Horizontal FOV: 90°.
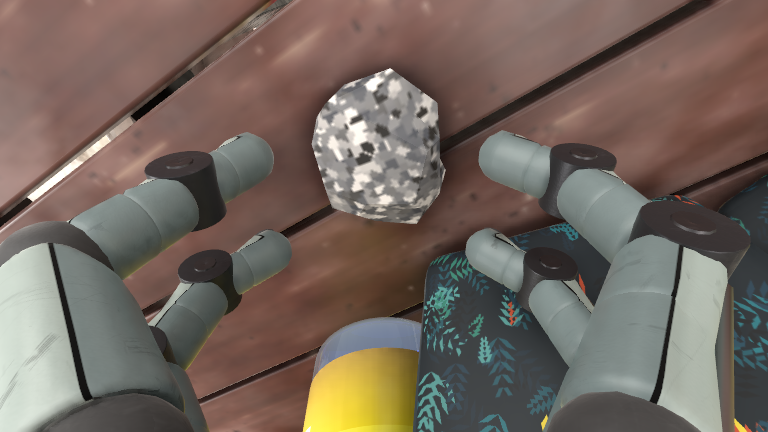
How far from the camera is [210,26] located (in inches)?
5.49

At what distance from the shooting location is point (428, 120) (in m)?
0.147

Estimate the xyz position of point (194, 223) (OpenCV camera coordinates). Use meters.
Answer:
(-0.047, 0.002, 0.096)

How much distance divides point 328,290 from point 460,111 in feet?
0.385

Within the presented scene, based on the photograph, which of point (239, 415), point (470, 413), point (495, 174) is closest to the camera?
point (495, 174)

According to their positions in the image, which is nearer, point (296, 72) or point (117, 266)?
point (117, 266)

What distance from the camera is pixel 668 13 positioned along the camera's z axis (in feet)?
0.454

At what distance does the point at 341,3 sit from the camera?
5.34 inches

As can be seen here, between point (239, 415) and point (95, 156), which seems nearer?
point (95, 156)

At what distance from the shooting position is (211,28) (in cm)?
14.0

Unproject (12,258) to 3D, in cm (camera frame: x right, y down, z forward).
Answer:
(-6.2, 0.7, 6.4)

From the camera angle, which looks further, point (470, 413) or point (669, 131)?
point (669, 131)

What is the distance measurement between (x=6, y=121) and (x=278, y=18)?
124 millimetres

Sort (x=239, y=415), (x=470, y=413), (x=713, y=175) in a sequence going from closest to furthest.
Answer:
(x=470, y=413) < (x=713, y=175) < (x=239, y=415)

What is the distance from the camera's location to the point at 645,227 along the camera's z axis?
0.073 m

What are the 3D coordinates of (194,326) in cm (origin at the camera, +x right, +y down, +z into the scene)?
(-5.2, 3.0, 10.5)

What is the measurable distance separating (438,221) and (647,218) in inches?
4.52

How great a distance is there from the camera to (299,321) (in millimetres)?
225

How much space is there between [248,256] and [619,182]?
0.355ft

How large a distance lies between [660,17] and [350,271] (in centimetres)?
16.8

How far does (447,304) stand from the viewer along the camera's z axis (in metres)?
0.166

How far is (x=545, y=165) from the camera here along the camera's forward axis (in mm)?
103
